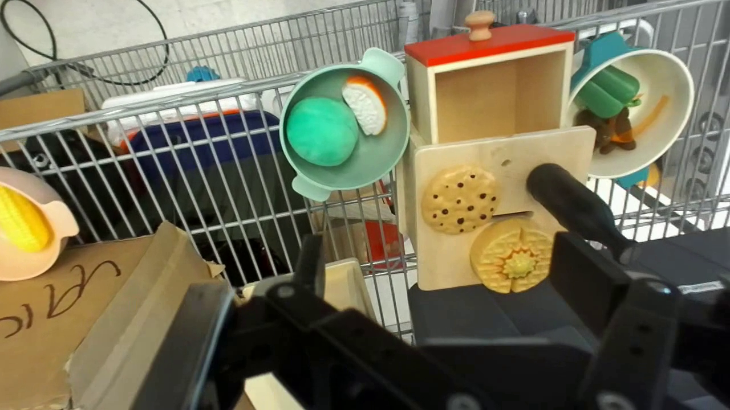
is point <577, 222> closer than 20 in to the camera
yep
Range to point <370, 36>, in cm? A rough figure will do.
98 cm
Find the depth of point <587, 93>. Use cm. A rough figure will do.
40 cm
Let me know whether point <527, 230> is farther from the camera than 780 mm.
nope
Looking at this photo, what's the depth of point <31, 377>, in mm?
314 mm
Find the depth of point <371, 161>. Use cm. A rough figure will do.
42 cm
